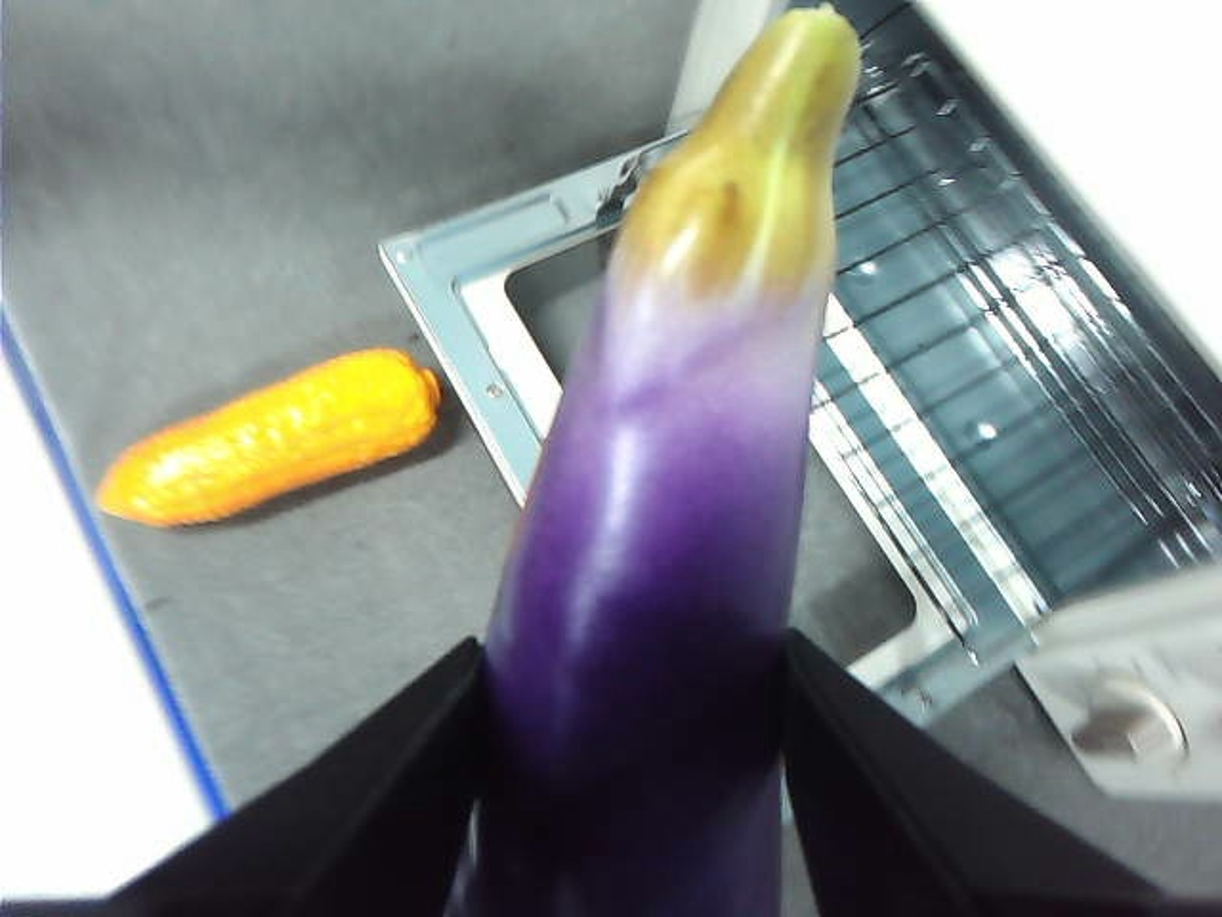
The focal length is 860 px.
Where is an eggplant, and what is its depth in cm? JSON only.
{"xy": [669, 480], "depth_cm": 9.7}
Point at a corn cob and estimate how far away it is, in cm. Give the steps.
Pixel: (270, 444)
Opposite edges: (250, 392), (287, 494)
Size in pixels = √((287 - 250)² + (494 - 392)²) = 109 px
Real size ≈ 4.4 cm
Distance from the camera = focal length · real size / size in pixels = 860 · 4.4 / 109 = 34.7 cm
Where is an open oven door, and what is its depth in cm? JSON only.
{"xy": [459, 304], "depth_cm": 37.8}
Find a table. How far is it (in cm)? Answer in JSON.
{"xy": [289, 232], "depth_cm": 42.1}
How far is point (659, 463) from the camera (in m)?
0.097
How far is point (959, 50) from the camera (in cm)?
26.7
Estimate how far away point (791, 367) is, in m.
0.104
